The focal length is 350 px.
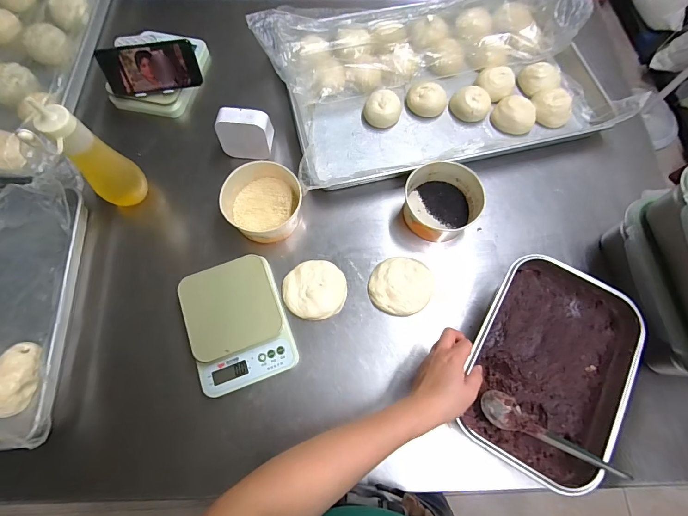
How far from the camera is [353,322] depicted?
0.576 meters

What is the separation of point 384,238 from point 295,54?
0.420 meters

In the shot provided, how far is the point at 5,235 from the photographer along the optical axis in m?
0.609

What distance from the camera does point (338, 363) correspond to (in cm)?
55.3

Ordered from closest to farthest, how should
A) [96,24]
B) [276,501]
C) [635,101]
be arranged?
[276,501] < [635,101] < [96,24]

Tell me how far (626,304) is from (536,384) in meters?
0.172

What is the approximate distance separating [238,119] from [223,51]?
1.017 feet

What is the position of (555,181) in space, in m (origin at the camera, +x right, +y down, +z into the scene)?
(0.414, -0.149, 0.677)

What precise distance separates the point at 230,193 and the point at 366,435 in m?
0.441

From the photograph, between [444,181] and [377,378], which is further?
[444,181]

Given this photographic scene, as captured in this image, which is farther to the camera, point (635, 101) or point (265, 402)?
point (635, 101)

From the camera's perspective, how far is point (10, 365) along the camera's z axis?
1.629ft

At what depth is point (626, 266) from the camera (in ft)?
1.800

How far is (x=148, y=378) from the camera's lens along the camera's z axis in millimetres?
560

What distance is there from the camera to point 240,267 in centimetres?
54.6

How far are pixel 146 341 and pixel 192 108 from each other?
0.486 metres

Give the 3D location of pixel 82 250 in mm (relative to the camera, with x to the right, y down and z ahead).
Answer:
(-458, -13, 606)

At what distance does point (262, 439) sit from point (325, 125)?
58.4 cm

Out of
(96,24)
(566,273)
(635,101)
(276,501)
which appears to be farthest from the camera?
(96,24)

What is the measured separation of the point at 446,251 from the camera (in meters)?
0.626

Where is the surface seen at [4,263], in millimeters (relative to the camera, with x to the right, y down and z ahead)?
(-585, 9, 597)

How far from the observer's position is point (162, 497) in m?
0.482
